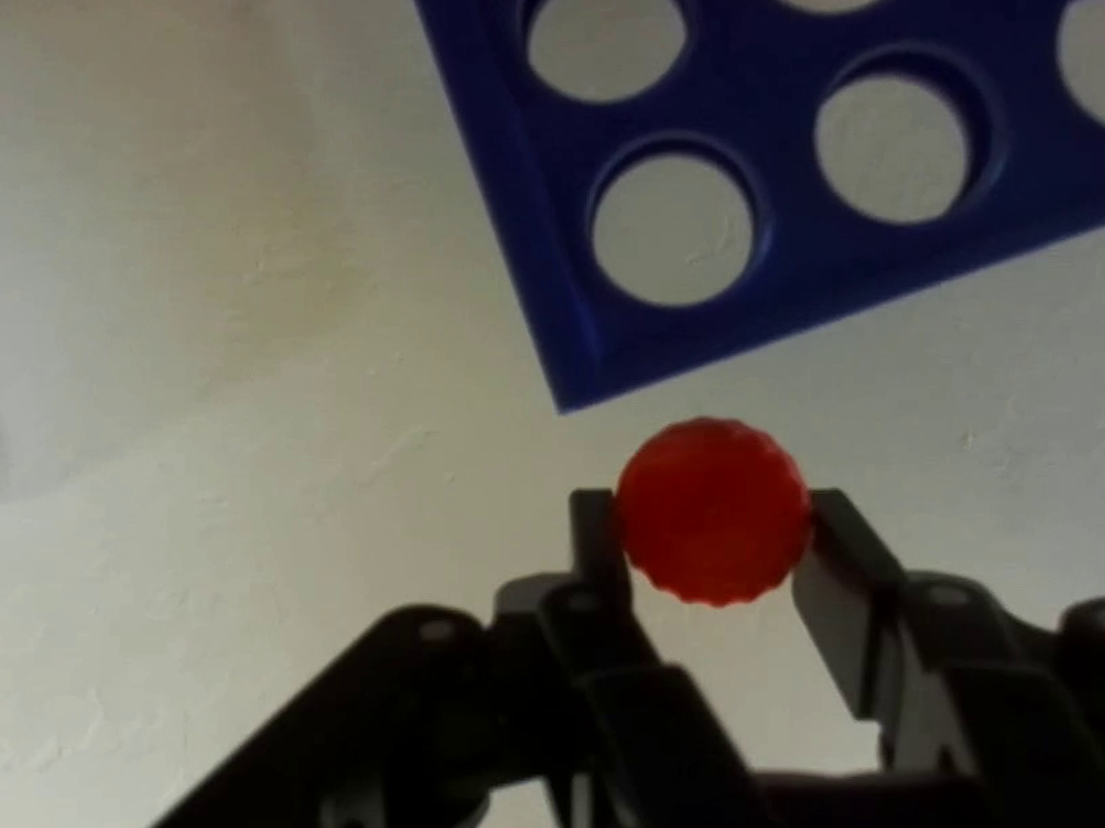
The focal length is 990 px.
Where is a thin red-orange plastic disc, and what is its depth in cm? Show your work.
Pixel: (713, 503)
Edge pixels: (617, 515), (809, 507)
Span in the image = sqrt((809 - 617)^2 + (515 - 507)^2) = 192 px
Actual span: about 3.0 cm
Distance = focal length * actual span / span in the image = 990 * 3.0 / 192 = 15.5 cm
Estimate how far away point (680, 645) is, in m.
0.339
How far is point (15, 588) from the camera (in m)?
0.357
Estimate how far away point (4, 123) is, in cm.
35.4
